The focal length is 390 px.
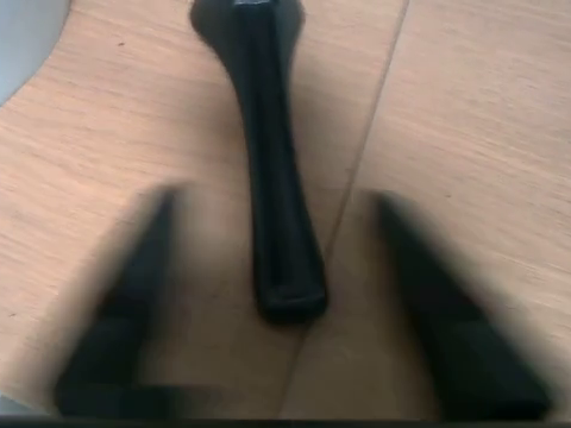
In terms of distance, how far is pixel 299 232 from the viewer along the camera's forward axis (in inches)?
4.91

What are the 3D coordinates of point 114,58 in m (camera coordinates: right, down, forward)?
(-0.071, -0.065, 0.154)

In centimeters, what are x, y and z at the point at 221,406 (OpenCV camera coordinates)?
(-1.9, 5.6, 11.0)

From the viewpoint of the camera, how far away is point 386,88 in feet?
0.562

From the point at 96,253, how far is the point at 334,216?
0.084 m

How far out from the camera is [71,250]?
0.127 m

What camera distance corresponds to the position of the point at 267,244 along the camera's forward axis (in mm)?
123

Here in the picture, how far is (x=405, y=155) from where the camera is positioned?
158 millimetres

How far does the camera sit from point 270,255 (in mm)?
122

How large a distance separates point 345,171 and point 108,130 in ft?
0.305

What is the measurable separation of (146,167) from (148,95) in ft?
0.104

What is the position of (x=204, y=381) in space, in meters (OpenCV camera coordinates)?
(-0.024, 0.049, 0.112)

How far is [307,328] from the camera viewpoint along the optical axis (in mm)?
123

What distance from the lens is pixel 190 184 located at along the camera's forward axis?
0.457 ft

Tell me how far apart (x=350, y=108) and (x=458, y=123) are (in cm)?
4.6

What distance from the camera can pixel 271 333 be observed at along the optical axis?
4.77 inches

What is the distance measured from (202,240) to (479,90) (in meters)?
0.137

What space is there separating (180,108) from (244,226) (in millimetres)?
56
